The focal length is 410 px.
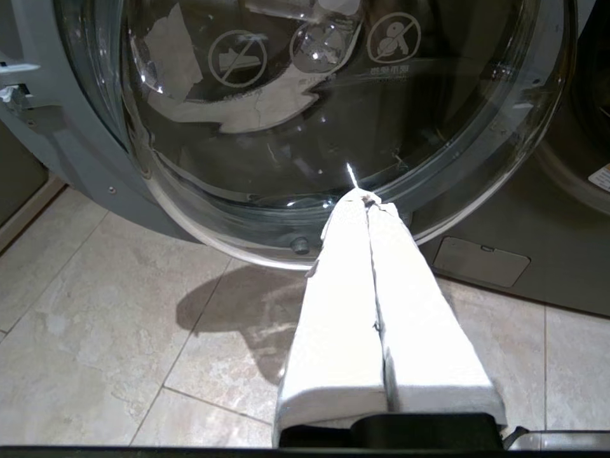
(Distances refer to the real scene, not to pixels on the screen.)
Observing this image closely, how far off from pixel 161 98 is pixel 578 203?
0.58 meters

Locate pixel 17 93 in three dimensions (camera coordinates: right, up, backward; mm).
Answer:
(-209, 99, -313)

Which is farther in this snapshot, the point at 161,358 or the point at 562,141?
the point at 161,358

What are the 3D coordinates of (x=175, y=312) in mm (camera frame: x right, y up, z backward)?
(-254, -164, -826)

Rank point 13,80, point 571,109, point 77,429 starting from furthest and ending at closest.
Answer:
point 77,429, point 571,109, point 13,80

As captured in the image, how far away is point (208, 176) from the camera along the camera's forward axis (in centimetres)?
41.9

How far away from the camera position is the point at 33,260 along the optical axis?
36.41 inches

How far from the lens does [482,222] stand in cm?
68.9

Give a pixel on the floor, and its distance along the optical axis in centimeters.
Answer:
(81, 318), 83.0 centimeters

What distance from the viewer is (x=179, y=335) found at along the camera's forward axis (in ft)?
2.61

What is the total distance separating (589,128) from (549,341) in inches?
16.66

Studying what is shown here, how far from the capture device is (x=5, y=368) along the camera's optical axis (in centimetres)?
77.6

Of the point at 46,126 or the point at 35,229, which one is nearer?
the point at 46,126

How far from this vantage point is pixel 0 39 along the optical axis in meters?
0.30

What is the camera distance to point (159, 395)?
72.6 centimetres

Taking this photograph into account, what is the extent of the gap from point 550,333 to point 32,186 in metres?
1.16

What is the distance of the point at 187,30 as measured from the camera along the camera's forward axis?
1.105 feet

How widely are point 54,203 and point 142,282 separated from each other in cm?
34.7
